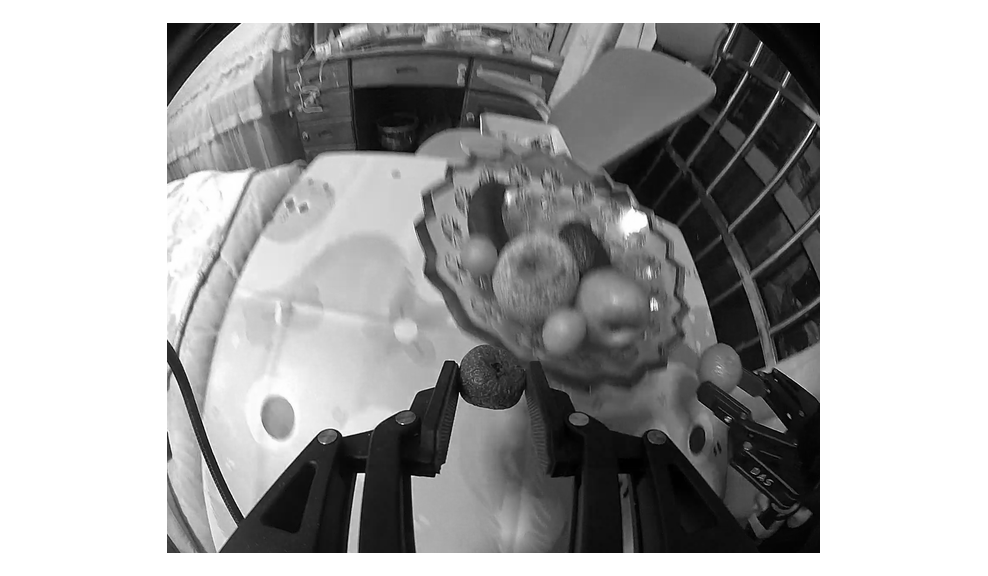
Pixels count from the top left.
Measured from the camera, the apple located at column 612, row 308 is 170 millimeters away.
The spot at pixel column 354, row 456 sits 57 millimeters from the camera.
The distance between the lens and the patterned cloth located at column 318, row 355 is 187 millimeters.
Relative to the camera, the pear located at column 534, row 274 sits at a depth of 185 millimeters.
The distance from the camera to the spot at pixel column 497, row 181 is 254 millimeters.
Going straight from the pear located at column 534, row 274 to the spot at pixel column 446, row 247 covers 73 millimeters.
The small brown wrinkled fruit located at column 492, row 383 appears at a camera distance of 107 millimeters.
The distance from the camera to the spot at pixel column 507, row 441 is 186 millimeters.
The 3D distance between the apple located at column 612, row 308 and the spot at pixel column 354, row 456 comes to 171 millimeters.
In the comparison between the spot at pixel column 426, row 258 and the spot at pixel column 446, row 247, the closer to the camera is the spot at pixel column 426, row 258.
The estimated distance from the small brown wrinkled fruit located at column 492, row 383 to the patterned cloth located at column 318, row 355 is 172 millimeters.
